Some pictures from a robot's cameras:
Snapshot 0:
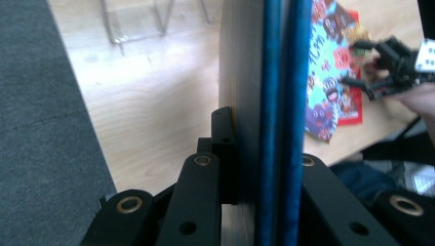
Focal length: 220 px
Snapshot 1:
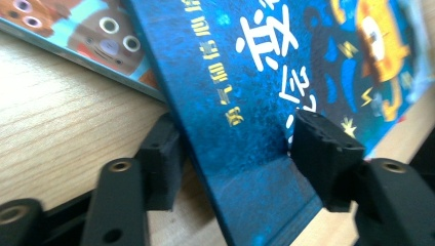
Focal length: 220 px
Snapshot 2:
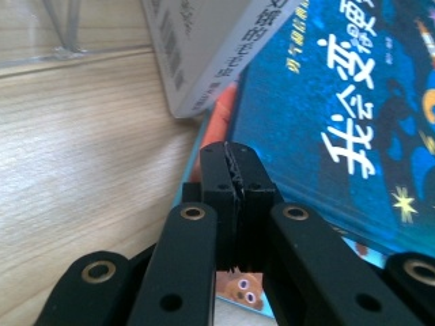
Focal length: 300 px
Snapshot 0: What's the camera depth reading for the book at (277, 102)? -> Relative to the camera, the book at (277, 102) sits at a depth of 5.1 centimetres.
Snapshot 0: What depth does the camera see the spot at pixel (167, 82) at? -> As far as I can tell, the spot at pixel (167, 82) is 35.8 centimetres from the camera.
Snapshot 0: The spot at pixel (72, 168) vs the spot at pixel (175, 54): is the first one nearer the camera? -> No.
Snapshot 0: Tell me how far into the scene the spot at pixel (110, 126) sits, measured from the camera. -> The spot at pixel (110, 126) is at a depth of 33.0 centimetres.
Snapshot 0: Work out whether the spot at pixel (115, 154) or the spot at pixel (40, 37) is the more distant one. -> Of the spot at pixel (115, 154) and the spot at pixel (40, 37), the more remote from the camera is the spot at pixel (40, 37).
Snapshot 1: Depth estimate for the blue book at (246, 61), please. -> The depth of the blue book at (246, 61) is 9.3 centimetres.
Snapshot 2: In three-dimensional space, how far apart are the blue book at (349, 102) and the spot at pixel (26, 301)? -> The blue book at (349, 102) and the spot at pixel (26, 301) sit about 17.4 centimetres from each other.
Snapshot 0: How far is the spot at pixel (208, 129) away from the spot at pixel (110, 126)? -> The straight-line distance between the spot at pixel (208, 129) and the spot at pixel (110, 126) is 15.2 centimetres.
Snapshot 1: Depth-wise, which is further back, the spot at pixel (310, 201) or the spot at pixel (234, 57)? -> Seen from the camera, of the spot at pixel (310, 201) and the spot at pixel (234, 57) the further one is the spot at pixel (310, 201).
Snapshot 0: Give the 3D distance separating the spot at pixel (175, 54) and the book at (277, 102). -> The vector from the spot at pixel (175, 54) to the book at (277, 102) has a length of 33.8 centimetres.
